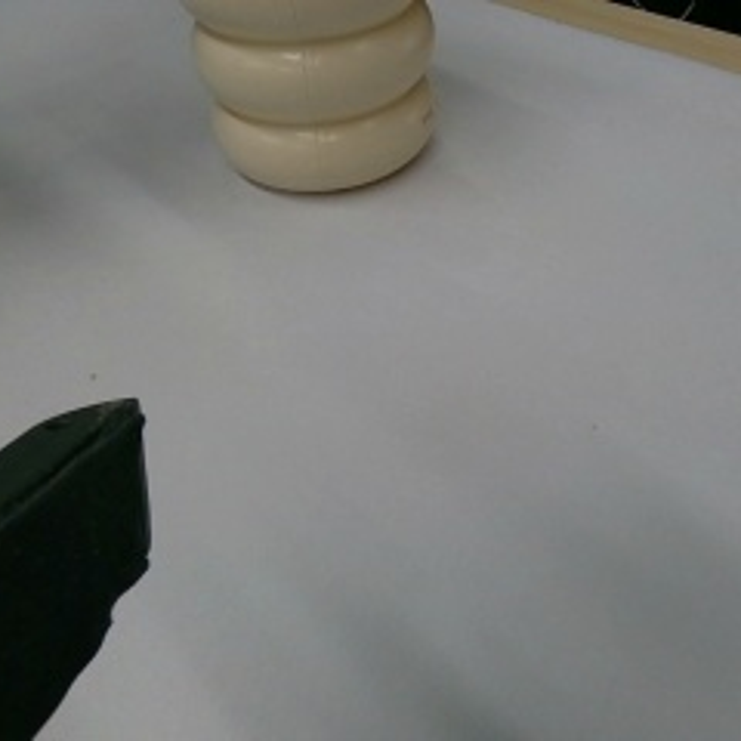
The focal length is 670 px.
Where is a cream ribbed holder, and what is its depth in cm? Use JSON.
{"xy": [313, 66], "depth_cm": 25.0}
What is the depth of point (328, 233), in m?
0.28
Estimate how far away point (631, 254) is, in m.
0.26
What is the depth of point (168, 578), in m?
0.18
